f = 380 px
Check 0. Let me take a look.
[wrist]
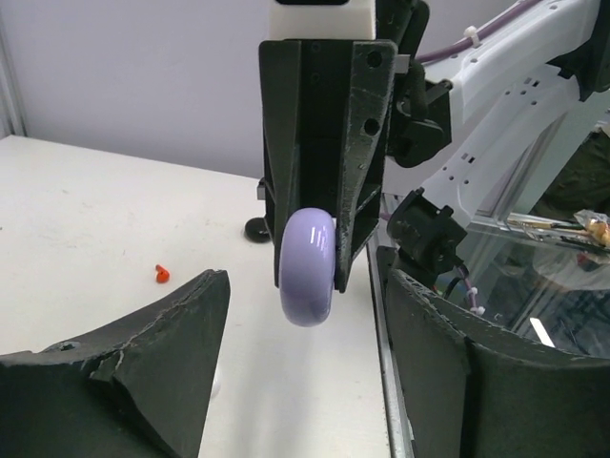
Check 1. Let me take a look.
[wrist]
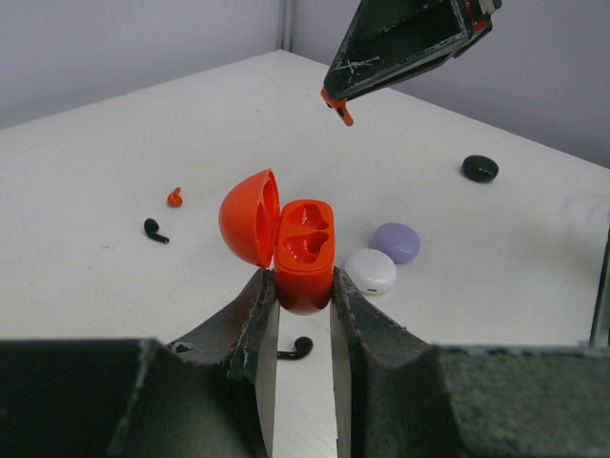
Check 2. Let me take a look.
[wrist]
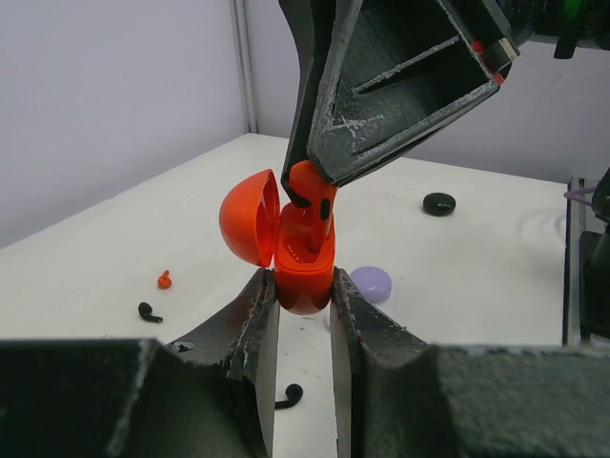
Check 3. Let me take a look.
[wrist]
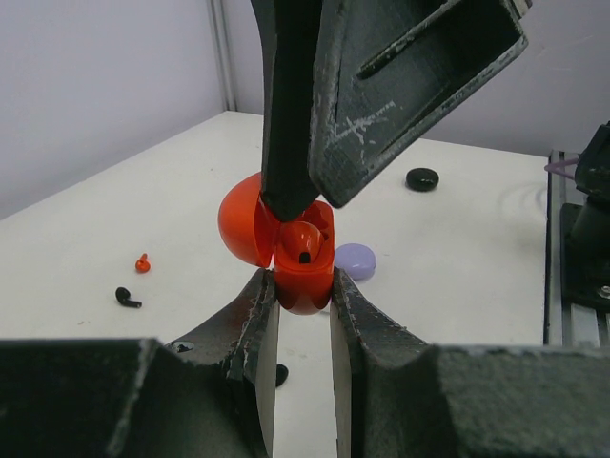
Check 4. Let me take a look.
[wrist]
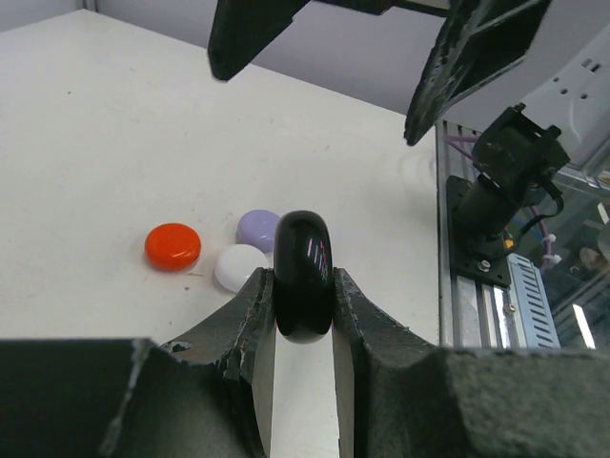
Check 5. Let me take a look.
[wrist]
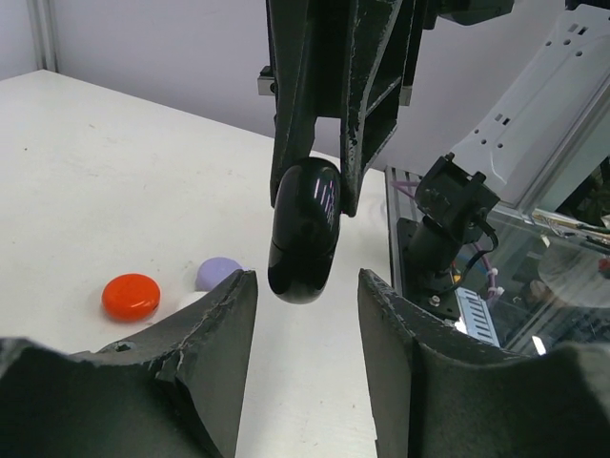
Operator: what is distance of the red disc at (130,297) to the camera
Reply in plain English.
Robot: Estimated at 0.332m.
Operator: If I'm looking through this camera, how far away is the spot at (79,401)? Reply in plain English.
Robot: Somewhere near 0.044m.
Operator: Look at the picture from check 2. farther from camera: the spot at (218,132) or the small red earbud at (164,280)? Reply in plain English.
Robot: Probably the spot at (218,132).
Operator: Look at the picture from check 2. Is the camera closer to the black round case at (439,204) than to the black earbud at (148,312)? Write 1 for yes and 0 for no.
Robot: 0
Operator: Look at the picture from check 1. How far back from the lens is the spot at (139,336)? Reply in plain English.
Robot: I'd estimate 0.297m.
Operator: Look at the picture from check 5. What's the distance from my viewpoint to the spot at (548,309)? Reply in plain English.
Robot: The camera is 0.524m from the spot at (548,309).
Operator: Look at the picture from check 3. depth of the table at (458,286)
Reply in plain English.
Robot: Roughly 0.398m from the viewpoint.
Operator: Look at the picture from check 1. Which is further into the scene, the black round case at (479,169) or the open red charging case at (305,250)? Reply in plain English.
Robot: The more distant is the black round case.
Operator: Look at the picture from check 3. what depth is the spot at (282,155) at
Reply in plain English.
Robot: Around 0.126m.
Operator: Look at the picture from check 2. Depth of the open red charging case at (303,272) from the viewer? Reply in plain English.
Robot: It's 0.119m away.
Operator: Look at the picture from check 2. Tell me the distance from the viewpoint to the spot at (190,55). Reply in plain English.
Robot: About 0.770m from the camera.
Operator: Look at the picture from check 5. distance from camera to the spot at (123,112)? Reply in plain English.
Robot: I'd estimate 0.664m.
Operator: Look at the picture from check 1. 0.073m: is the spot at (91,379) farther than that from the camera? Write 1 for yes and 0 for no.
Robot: 0
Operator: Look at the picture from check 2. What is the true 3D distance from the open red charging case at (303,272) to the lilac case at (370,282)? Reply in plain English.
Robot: About 0.309m apart.
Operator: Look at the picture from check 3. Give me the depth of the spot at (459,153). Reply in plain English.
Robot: Depth: 0.670m.
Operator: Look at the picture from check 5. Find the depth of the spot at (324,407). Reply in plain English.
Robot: It's about 0.317m away.
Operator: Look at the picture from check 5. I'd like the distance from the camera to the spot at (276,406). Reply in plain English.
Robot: Close to 0.307m.
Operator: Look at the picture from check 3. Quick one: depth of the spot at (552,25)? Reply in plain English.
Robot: It's about 0.583m away.
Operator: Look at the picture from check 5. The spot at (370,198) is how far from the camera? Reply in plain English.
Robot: Close to 0.640m.
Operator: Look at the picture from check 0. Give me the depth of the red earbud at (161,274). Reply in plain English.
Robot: Roughly 0.476m.
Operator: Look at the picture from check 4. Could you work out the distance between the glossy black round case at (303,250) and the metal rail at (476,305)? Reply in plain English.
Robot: That's roughly 0.336m.
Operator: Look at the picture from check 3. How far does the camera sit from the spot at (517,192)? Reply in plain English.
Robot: Depth: 0.551m.
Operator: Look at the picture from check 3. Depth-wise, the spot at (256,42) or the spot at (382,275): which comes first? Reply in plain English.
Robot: The spot at (382,275) is closest.
